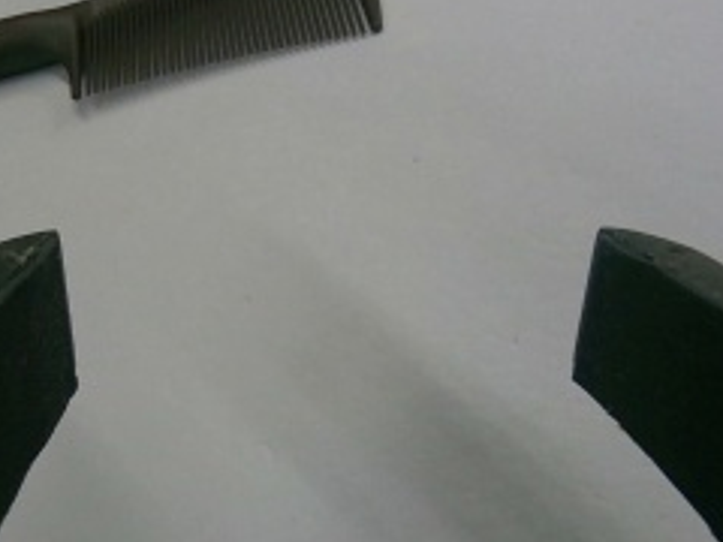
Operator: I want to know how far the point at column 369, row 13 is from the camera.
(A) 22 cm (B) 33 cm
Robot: (A) 22 cm
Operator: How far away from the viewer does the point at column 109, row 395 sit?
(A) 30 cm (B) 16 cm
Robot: (B) 16 cm
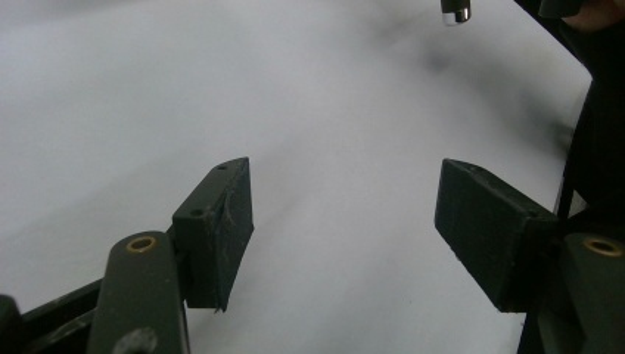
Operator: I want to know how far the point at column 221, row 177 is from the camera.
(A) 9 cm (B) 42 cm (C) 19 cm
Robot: (A) 9 cm
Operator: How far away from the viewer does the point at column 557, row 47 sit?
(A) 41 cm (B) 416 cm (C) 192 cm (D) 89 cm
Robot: (A) 41 cm
